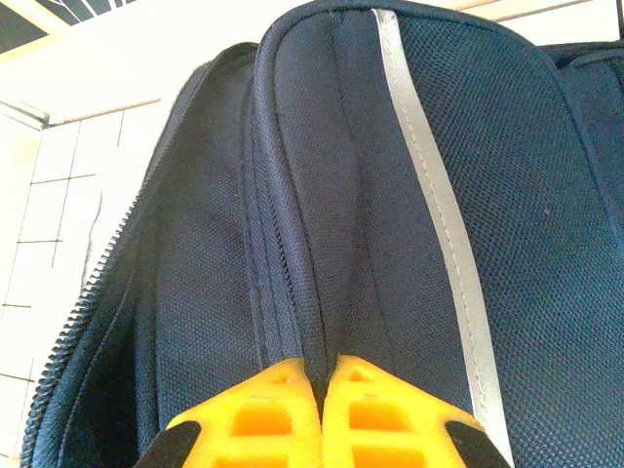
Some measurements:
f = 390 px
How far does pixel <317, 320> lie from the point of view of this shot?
Its depth is about 8.9 cm.
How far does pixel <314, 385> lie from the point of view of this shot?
Its depth is about 7.7 cm.
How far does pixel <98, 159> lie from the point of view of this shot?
Its depth is about 57.4 cm.
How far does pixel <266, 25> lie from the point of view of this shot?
Its depth is about 43.6 cm.
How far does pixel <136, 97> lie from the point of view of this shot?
Its depth is about 56.6 cm.
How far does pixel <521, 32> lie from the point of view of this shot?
Its depth is about 35.1 cm.
